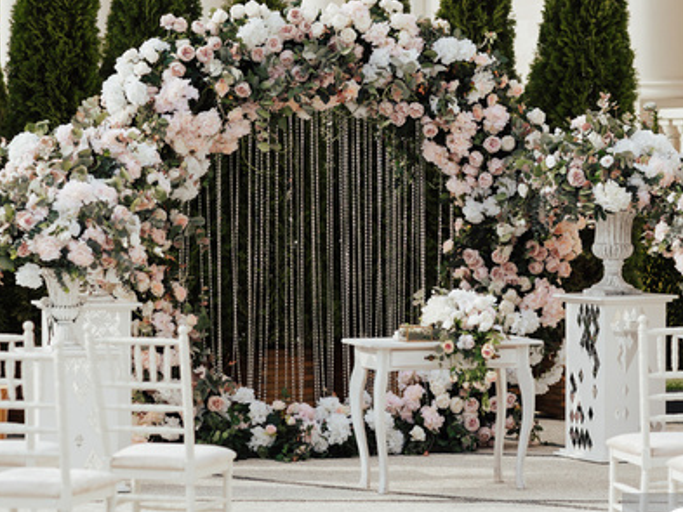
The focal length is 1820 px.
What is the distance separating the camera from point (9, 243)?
39.0 feet

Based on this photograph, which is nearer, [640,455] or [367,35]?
[640,455]

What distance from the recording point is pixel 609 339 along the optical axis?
1330 cm

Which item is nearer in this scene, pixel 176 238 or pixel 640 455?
pixel 640 455

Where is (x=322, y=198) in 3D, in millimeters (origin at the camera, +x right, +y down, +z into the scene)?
(-152, -455, 14480)

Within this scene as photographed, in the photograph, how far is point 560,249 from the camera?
13.9 metres

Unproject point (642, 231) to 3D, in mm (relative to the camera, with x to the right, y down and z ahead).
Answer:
(2492, -202, 15115)

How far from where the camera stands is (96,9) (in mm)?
15335

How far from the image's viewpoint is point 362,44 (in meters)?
13.6

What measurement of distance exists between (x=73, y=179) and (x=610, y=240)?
4.10 meters

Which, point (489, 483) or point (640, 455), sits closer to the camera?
point (640, 455)

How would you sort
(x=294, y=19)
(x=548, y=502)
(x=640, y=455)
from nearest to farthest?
(x=640, y=455), (x=548, y=502), (x=294, y=19)

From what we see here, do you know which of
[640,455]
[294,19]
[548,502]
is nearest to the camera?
[640,455]

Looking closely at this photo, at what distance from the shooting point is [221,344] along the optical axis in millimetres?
14009

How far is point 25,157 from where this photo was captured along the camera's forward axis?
473 inches

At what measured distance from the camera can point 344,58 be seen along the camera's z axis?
13.4m

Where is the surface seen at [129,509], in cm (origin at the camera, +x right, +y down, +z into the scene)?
(-134, 161, 1153)

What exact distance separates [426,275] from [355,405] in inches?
109

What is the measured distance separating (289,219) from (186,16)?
6.98 feet

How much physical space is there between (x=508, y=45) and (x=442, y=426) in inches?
138

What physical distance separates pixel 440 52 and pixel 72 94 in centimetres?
327

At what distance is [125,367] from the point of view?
990 centimetres

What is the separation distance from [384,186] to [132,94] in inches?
95.9
